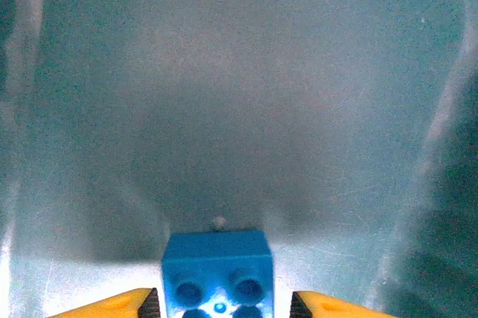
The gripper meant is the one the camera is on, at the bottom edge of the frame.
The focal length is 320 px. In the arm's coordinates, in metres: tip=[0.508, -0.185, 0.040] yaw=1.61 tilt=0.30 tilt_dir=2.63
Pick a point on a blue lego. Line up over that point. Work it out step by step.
Blue lego: pixel (216, 273)
Going straight down, the gripper lands at: (225, 305)
Gap right in the image ≈ -0.003 m
Gap up in the image ≈ 0.013 m
Image right, in the arm's axes = (cos(yaw), sin(yaw)) = (cos(1.61), sin(1.61)) = (-0.039, 0.999)
Image up, in the arm's axes = (-sin(yaw), cos(yaw)) = (-0.999, -0.039)
Move = gap right × image right + gap up × image up = -0.003 × (-0.039, 0.999) + 0.013 × (-0.999, -0.039) = (-0.013, -0.004) m
New position = tip + move = (0.508, -0.185) + (-0.013, -0.004) = (0.495, -0.189) m
Distance to move = √((-0.013)² + (-0.004)²) = 0.014 m
Lined up before the move (within 0.02 m)? 0.014 < 0.02, so yes
